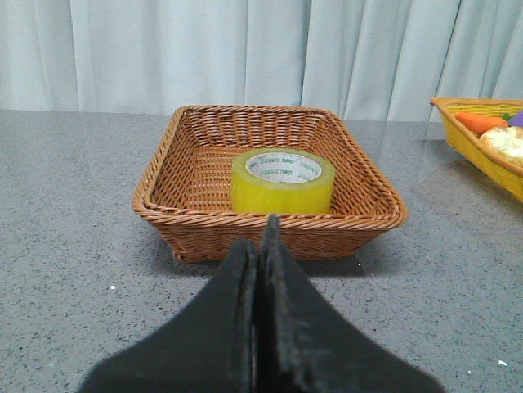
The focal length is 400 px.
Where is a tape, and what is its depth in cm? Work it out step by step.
Location: (292, 184)
Edge pixels: (231, 180), (333, 180)
Size in pixels = 333 − 231 = 102 px
Physical size ≈ 10.4 cm
Distance = focal length × physical size / size in pixels = 400 × 10.4 / 102 = 40.8 cm
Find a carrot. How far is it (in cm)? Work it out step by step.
Location: (478, 123)
Edge pixels: (479, 134), (482, 115)
Size in pixels = √((482 − 479)² + (134 − 115)²) = 19 px
Physical size ≈ 3.0 cm
Distance = focal length × physical size / size in pixels = 400 × 3.0 / 19 = 63.2 cm
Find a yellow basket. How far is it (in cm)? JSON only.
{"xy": [491, 163], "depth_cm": 53.0}
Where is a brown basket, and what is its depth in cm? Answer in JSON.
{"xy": [181, 196], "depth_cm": 45.1}
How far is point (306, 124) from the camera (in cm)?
62.9
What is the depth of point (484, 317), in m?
0.332
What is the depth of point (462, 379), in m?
0.277
